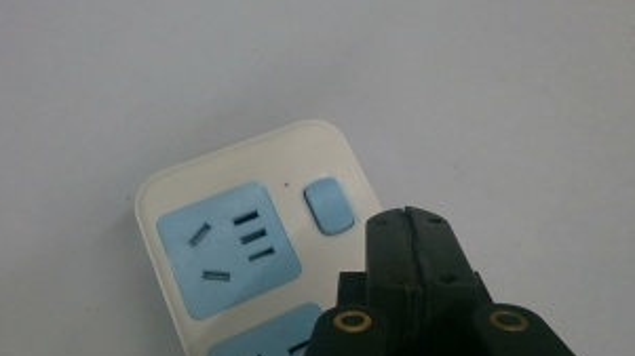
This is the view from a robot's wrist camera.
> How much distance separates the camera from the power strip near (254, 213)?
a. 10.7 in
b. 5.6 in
b
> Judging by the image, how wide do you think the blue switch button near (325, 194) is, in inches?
0.5 in
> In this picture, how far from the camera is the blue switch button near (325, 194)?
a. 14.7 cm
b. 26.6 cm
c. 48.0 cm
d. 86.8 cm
a
